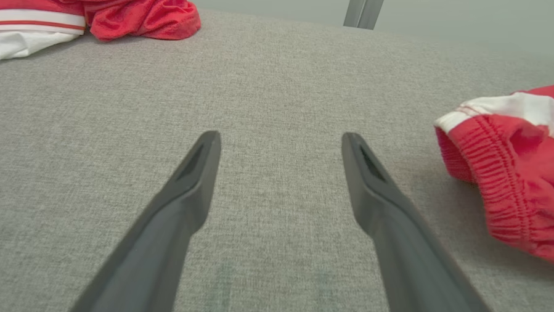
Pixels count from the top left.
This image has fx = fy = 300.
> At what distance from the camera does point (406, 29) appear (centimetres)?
68.5 centimetres
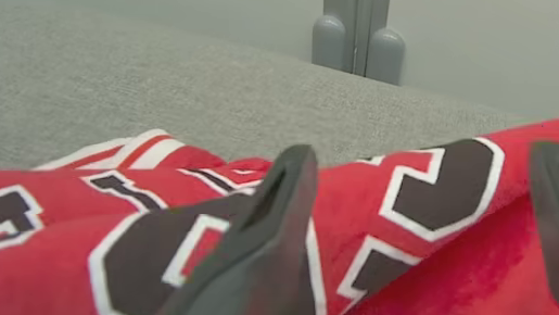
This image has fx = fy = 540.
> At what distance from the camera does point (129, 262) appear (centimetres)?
12.6 centimetres
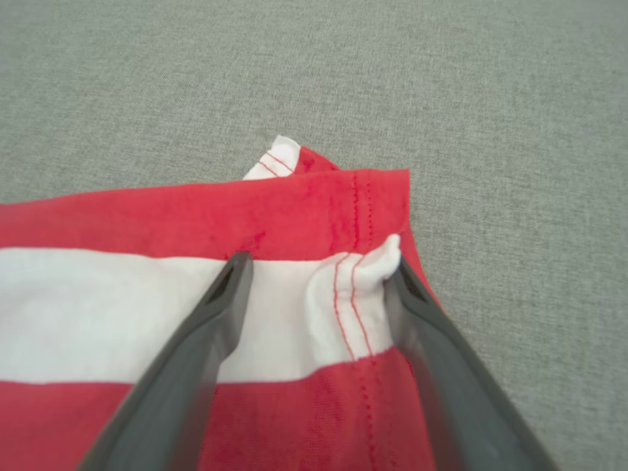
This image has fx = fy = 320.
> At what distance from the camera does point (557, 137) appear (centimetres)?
15.0 centimetres
